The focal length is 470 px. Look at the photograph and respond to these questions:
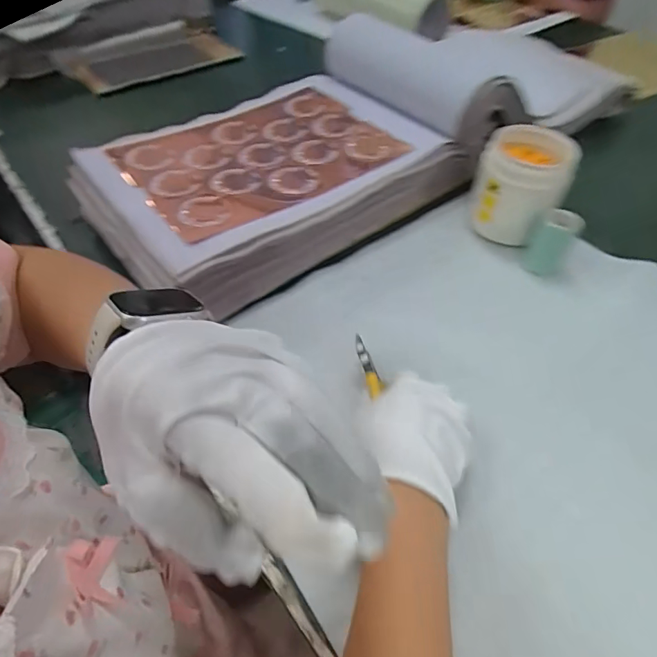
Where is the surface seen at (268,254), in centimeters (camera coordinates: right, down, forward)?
(-6.0, -7.4, 47.2)

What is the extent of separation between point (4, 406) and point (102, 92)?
0.693 meters

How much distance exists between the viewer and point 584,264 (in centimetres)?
51.5

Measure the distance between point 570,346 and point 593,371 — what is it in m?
0.029

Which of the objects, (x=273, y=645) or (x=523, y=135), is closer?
(x=273, y=645)

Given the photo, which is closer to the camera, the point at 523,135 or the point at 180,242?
the point at 180,242

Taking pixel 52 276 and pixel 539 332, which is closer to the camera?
pixel 52 276

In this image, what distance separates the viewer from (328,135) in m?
0.588

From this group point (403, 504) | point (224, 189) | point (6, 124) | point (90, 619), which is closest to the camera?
point (90, 619)

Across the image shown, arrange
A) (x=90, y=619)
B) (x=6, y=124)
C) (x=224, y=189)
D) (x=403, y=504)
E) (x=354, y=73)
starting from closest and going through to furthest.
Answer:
(x=90, y=619) < (x=403, y=504) < (x=224, y=189) < (x=6, y=124) < (x=354, y=73)

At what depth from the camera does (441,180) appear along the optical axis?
1.959ft

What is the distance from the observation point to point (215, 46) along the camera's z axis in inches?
35.26

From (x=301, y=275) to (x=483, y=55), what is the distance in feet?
2.027

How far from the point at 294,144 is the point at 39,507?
46.3 centimetres

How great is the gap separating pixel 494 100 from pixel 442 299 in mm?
264

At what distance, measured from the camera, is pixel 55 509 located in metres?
0.255

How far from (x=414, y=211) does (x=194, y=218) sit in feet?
0.882

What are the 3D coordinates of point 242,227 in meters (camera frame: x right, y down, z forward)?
(-0.085, -0.100, 0.466)

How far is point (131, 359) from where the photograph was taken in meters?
0.201

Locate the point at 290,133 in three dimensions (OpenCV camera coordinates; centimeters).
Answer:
(-4.8, -24.8, 60.0)

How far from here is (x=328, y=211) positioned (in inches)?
19.70

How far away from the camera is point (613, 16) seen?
3.755ft

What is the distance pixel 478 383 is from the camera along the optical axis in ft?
1.426
